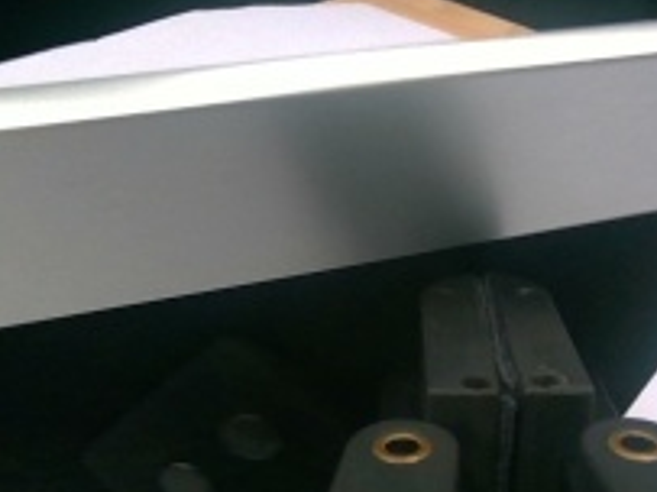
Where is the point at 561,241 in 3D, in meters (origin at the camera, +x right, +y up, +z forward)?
(0.032, 0.001, 0.095)

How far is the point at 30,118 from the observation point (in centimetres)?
8.0

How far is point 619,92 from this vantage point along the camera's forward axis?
91 mm

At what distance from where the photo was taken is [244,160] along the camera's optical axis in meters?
0.09

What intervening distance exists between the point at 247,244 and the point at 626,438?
57mm

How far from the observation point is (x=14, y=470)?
13.0 centimetres

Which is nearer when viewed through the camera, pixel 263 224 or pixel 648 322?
pixel 263 224

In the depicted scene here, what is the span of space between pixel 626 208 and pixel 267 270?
58 mm

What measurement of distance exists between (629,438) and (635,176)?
0.05 metres

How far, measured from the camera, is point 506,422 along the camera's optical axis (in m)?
0.08

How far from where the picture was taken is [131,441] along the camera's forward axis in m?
0.13

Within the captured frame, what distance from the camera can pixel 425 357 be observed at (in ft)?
0.26

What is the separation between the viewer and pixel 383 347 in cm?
11.0

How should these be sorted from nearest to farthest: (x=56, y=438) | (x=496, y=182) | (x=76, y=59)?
(x=496, y=182)
(x=56, y=438)
(x=76, y=59)

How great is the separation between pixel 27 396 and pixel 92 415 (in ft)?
0.04

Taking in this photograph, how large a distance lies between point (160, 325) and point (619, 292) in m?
0.07

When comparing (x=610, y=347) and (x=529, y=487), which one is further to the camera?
(x=610, y=347)

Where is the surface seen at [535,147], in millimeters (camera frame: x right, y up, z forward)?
(29, 14, 96)

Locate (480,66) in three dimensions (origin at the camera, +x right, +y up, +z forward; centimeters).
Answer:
(1.9, 2.2, 8.5)

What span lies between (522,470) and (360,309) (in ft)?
0.10

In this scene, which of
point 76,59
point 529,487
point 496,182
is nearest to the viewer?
point 529,487

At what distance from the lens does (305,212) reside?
0.10m

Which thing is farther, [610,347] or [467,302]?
[610,347]
